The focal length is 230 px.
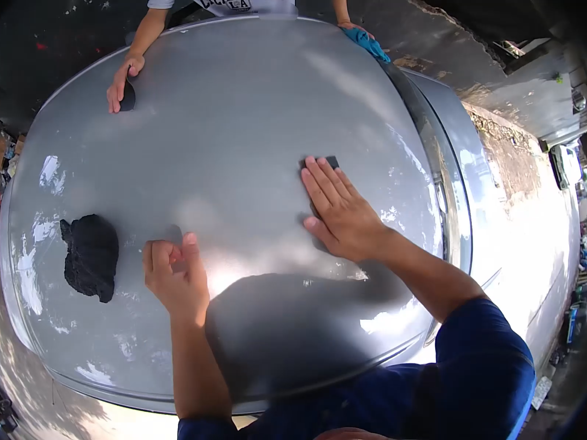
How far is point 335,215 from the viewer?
1.129 ft

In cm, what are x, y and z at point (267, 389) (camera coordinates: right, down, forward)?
(-4.2, 30.2, 31.7)

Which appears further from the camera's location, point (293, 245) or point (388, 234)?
point (293, 245)

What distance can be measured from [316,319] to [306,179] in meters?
0.231

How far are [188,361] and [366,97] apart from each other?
59.7 cm

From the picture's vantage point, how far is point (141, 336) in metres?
1.457

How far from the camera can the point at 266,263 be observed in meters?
0.342

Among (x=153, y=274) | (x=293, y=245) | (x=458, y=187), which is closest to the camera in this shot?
(x=153, y=274)

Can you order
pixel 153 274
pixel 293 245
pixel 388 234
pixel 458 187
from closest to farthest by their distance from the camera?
pixel 153 274
pixel 388 234
pixel 293 245
pixel 458 187

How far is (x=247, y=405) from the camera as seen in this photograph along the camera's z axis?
0.306 meters

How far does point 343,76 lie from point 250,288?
1.529ft

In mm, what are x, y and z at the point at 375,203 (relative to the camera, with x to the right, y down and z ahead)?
(160, -33, 420)

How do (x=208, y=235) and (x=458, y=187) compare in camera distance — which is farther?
(x=458, y=187)

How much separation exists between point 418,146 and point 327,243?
347 millimetres

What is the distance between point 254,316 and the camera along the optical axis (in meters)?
0.330

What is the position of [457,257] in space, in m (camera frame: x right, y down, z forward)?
(0.705, 0.156, 0.771)

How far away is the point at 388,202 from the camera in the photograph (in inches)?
17.07

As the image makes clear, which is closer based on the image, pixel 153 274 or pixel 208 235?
pixel 153 274

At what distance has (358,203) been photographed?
352mm

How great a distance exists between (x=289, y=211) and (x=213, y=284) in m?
0.166

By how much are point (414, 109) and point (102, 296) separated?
3.871 ft

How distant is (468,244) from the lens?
0.803m

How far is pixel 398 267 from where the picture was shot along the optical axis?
0.311 metres
